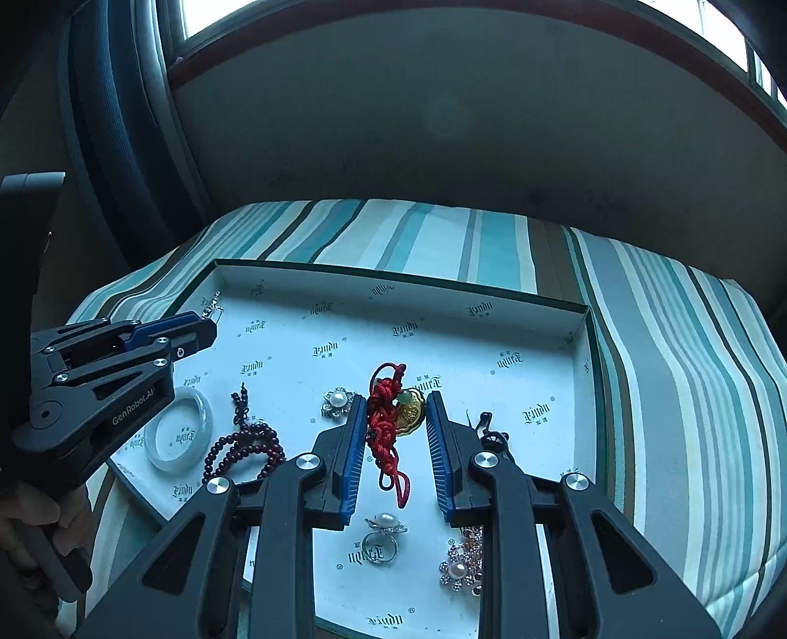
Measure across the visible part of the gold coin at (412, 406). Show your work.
True size: about 2.0 cm
Endpoints: (406, 434), (417, 388)
Apparent size = sqrt((417 - 406)^2 + (434 - 388)^2) = 47 px
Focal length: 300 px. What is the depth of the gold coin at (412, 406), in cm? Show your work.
Depth = focal length * true size / apparent size = 300 * 2.0 / 47 = 12.8 cm
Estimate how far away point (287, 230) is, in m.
0.379
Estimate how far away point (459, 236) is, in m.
0.304
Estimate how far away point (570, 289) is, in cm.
25.9
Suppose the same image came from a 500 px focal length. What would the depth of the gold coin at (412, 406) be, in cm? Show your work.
Depth = focal length * true size / apparent size = 500 * 2.0 / 47 = 21.3 cm
